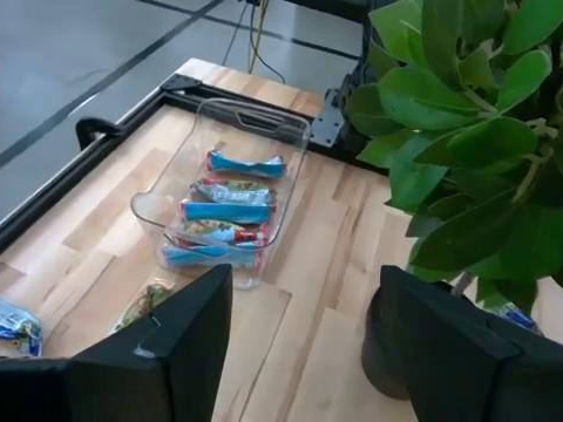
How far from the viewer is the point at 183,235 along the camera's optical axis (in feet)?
1.57

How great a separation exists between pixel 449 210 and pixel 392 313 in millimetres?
76

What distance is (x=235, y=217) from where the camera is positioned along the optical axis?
1.726 feet

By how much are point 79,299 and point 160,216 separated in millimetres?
151

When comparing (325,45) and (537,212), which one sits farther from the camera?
(325,45)

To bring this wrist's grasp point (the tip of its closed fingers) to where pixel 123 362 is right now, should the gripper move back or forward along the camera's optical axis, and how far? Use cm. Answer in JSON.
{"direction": "back", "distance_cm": 5.4}

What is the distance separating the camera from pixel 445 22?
0.408 ft

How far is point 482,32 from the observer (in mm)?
131

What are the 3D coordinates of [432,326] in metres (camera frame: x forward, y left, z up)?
(0.078, -0.031, -0.024)

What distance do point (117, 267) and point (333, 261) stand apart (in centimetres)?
28.4

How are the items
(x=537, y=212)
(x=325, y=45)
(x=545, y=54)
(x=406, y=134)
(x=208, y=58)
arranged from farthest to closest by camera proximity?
(x=325, y=45) > (x=208, y=58) > (x=406, y=134) > (x=537, y=212) > (x=545, y=54)

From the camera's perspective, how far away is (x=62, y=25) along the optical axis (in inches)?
103.66

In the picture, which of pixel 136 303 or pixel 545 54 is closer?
pixel 545 54

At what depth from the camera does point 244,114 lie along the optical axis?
70.6 centimetres

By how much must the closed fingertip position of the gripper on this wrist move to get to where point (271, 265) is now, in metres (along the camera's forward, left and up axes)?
(0.399, 0.021, -0.053)

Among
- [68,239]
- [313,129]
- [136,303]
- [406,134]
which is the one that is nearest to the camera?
[406,134]

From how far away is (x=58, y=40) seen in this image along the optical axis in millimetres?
2500

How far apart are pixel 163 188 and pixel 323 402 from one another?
363 mm

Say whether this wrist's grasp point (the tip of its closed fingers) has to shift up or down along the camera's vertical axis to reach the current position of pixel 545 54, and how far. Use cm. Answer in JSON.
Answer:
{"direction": "up", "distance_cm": 6.8}

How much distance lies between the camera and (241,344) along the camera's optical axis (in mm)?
433

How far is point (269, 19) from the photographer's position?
3002 millimetres

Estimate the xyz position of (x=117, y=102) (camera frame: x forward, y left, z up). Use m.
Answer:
(2.124, 0.928, 0.614)

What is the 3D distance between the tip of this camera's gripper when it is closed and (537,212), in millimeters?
91

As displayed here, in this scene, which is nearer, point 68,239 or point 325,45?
point 68,239

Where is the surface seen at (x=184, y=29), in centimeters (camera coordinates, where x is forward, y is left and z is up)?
(277.1, 71.3, 133.0)

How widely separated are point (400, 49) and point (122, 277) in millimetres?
427

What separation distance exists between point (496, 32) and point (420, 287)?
102mm
